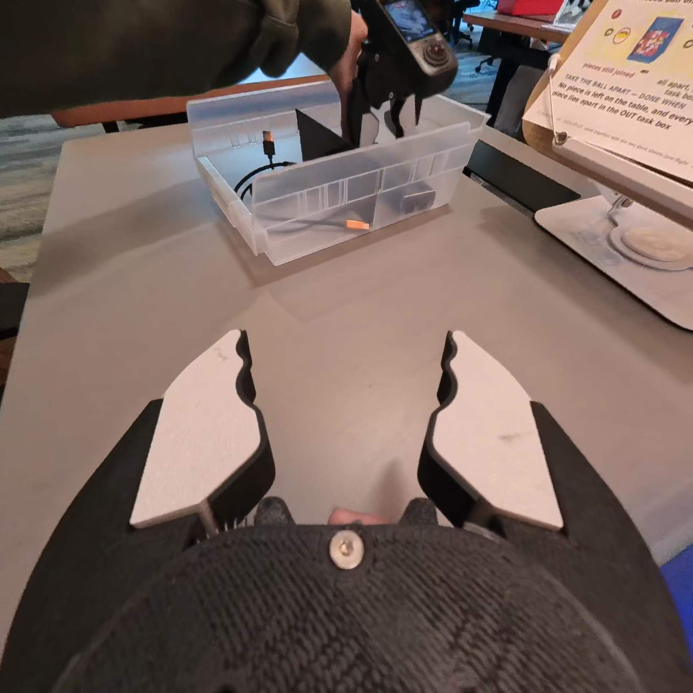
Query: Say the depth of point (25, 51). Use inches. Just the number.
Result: 7.9
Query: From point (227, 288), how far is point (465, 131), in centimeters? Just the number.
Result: 30.9
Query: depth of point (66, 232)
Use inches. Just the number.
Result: 14.0
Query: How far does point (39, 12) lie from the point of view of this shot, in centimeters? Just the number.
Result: 19.3
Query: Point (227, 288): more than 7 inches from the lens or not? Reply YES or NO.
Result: YES.
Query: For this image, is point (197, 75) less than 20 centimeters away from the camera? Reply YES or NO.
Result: NO.
